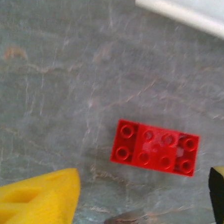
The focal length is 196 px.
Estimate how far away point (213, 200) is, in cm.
8.8
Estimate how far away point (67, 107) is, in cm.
16.4
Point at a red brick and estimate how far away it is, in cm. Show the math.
Position in the image: (155, 147)
Opposite edges: (115, 140), (196, 157)
Span in the image = √((196 - 115)² + (157 - 140)²) = 83 px
Physical span ≈ 6.2 cm
Distance = focal length × physical span / span in the image = 196 × 6.2 / 83 = 14.6 cm
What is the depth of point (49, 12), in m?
0.174
